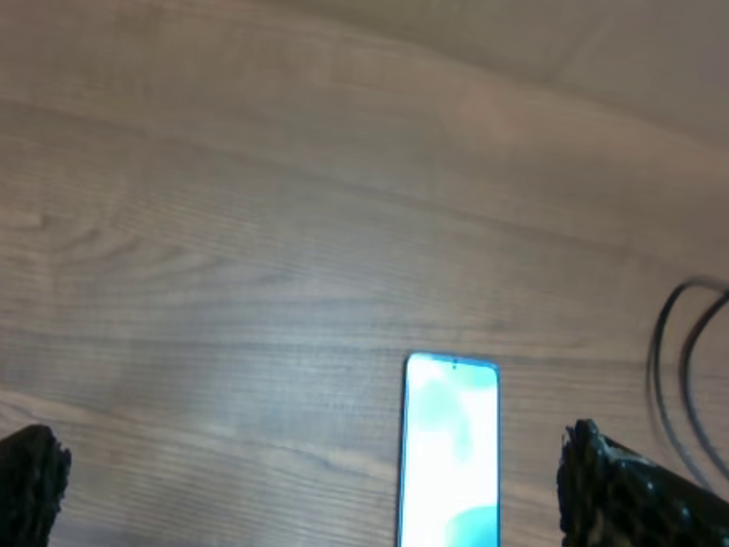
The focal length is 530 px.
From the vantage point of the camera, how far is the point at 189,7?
1.462 feet

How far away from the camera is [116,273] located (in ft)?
1.196

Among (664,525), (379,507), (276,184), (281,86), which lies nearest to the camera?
(664,525)

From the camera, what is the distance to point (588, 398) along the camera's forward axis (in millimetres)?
449

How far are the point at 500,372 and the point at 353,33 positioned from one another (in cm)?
32.9

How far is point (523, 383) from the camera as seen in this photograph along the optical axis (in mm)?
435

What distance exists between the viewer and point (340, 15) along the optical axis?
485 millimetres

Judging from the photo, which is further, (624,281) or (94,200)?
(624,281)

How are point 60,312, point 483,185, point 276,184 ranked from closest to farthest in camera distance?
point 60,312, point 276,184, point 483,185

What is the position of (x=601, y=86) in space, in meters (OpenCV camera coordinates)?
(0.233, -0.185, 0.539)

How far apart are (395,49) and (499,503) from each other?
0.398 metres

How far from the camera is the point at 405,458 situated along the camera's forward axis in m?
0.383

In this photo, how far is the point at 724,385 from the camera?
494 millimetres

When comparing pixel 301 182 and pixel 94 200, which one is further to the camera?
pixel 301 182

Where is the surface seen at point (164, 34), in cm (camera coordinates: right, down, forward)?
(-16.9, -20.2, 43.1)

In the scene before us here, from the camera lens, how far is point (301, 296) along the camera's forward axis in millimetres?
401

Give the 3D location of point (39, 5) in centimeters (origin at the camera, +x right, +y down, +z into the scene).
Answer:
(-26.6, -22.0, 40.6)

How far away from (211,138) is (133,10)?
13.6 centimetres

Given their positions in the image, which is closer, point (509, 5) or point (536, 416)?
point (536, 416)

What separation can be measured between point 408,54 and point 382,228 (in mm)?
182

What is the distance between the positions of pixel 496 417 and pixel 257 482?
0.183m

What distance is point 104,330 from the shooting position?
35.2 centimetres

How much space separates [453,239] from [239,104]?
21.3cm
